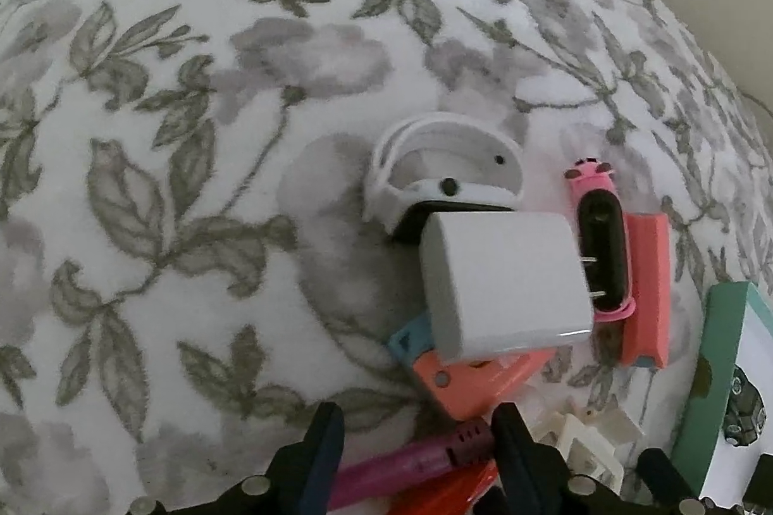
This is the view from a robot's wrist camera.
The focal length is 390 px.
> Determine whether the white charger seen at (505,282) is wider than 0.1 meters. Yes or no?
no
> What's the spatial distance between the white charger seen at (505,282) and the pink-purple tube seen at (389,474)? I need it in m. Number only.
0.064
